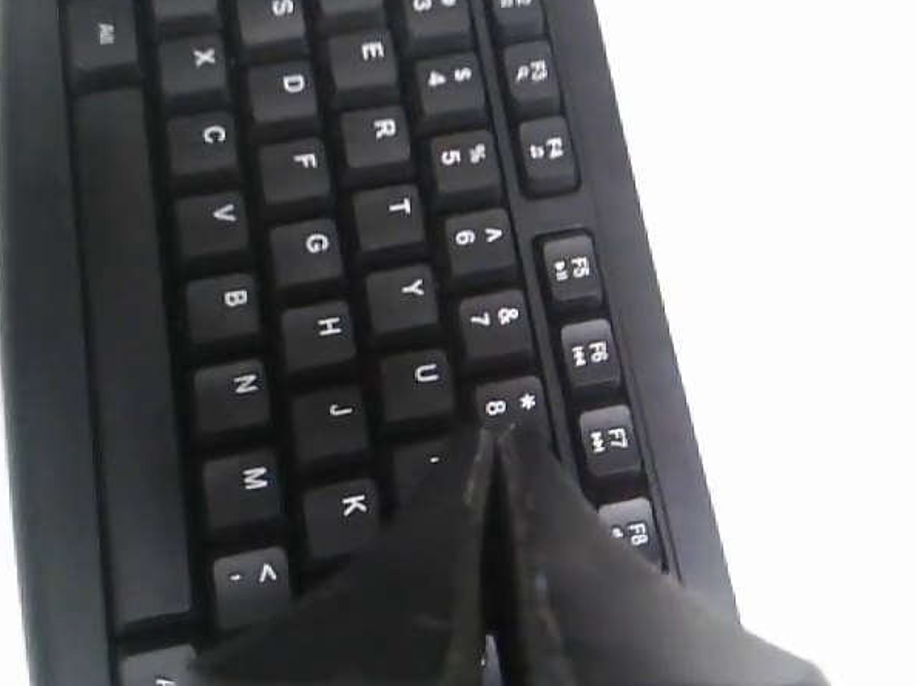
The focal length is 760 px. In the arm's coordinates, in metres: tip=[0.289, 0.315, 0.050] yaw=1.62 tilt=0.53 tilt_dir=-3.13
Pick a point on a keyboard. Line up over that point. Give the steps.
Keyboard: pixel (301, 248)
Where the gripper would land: (484, 506)
Offset right in the image ≈ -0.040 m
Offset up in the image ≈ 0.054 m
Image right, in the arm's axes = (cos(yaw), sin(yaw)) = (cos(1.62), sin(1.62)) = (-0.049, 0.999)
Image up, in the arm's axes = (-sin(yaw), cos(yaw)) = (-0.999, -0.049)
Move = offset right × image right + offset up × image up = -0.040 × (-0.049, 0.999) + 0.054 × (-0.999, -0.049) = (-0.052, -0.043) m
Goal = tip + move = (0.289, 0.315) + (-0.052, -0.043) = (0.237, 0.272) m
Distance to move = √((-0.052)² + (-0.043)²) = 0.067 m
Lined up already (within 0.02 m)? 0.067 ≥ 0.02, so no
